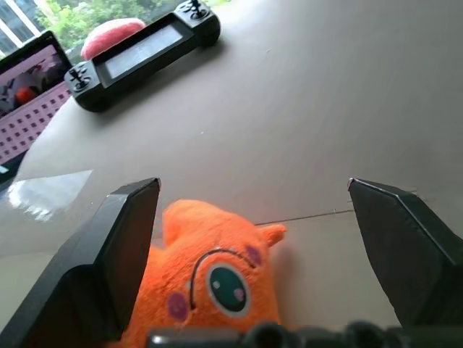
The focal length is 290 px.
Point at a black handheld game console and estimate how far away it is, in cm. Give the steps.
Location: (97, 81)
Edges: (74, 97), (213, 13)
Size in the image = sqrt((213 - 74)^2 + (97 - 13)^2) = 162 px
Actual size ≈ 18.7 cm
Depth = focal length * actual size / size in the image = 290 * 18.7 / 162 = 33.5 cm
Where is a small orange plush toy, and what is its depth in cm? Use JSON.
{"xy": [211, 279], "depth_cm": 10.5}
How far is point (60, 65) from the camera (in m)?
0.562
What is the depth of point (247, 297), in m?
0.107
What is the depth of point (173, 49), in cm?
33.5
